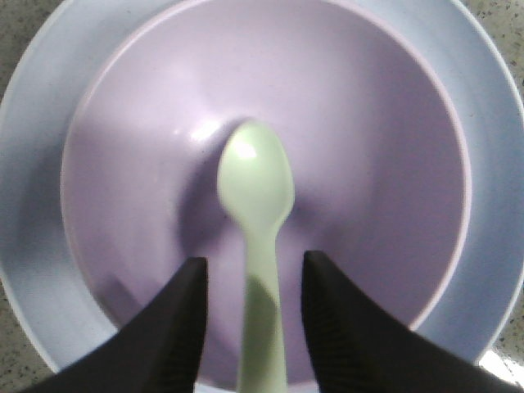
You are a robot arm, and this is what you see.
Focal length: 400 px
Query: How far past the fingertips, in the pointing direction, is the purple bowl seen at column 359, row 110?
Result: Roughly 6.7 centimetres.
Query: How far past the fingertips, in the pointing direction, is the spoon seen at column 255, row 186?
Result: Roughly 4.8 centimetres.
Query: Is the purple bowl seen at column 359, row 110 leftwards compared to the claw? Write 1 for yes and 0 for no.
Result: 0
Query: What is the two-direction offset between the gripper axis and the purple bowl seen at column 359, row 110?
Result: Right by 4.6 centimetres, up by 3.6 centimetres.
